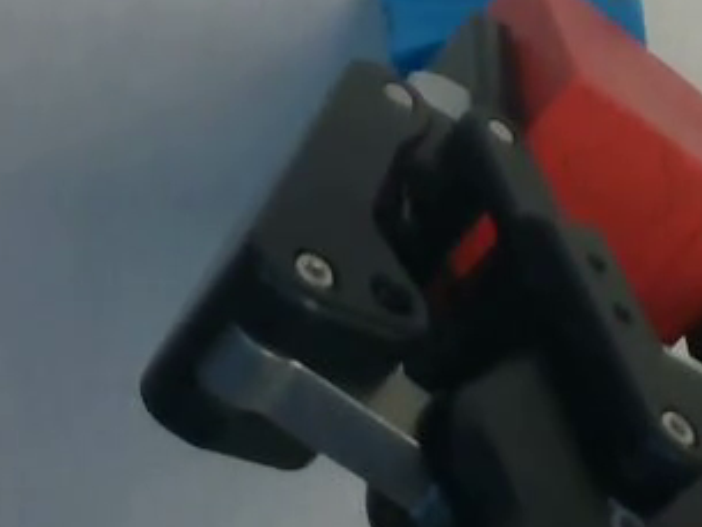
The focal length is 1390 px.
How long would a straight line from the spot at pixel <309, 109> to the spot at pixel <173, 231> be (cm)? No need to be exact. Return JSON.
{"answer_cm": 5}
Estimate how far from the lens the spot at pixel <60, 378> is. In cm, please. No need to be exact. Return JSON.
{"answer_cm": 36}
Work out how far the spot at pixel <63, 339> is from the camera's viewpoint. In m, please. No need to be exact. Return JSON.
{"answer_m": 0.35}
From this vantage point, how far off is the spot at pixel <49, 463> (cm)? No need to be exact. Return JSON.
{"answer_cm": 37}
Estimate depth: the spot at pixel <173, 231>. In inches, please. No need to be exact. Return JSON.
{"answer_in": 13}
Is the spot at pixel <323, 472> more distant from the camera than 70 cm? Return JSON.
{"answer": false}
